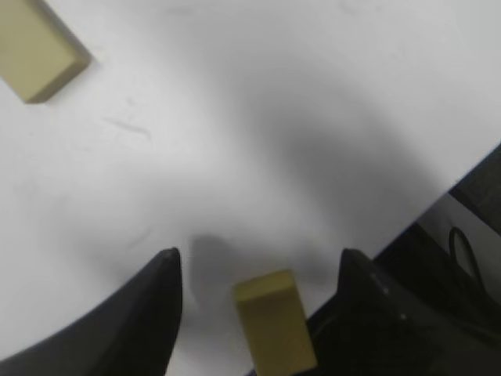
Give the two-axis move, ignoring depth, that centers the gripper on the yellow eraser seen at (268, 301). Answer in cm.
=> right: 0.4 centimeters, down: 1.6 centimeters
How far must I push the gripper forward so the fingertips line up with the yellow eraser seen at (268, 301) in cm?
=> 0.7 centimeters
